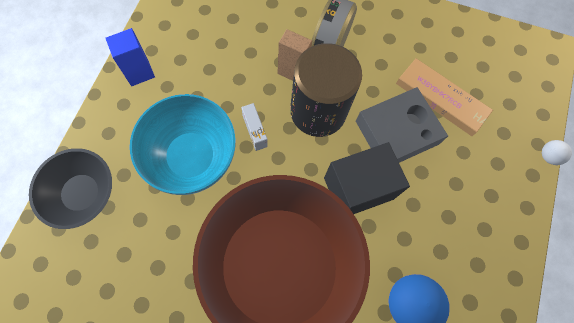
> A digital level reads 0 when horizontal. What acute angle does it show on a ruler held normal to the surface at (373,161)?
approx. 90°
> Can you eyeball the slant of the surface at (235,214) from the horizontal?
approx. 74°
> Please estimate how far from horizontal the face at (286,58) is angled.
approx. 90°
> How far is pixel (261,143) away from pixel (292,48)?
approx. 0.12 m
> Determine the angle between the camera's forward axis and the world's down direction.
approx. 17°
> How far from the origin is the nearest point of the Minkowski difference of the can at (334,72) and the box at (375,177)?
approx. 0.05 m
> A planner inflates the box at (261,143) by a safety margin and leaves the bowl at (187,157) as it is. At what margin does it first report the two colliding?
approx. 0.02 m
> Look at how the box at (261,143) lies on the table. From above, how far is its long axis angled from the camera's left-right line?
approx. 70°
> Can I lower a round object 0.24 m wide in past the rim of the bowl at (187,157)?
no
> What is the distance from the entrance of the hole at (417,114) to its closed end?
approx. 0.03 m
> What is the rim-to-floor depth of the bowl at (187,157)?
approx. 0.05 m
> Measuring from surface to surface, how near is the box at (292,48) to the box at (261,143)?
approx. 0.06 m
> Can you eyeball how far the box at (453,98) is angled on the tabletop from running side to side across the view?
approx. 39°
